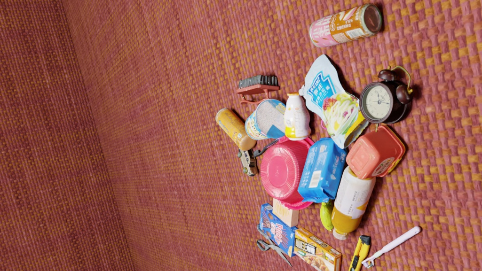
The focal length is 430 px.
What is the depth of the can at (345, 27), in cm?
82.4
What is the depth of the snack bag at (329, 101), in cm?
90.5
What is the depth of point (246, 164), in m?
1.23
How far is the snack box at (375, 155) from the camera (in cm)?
82.9
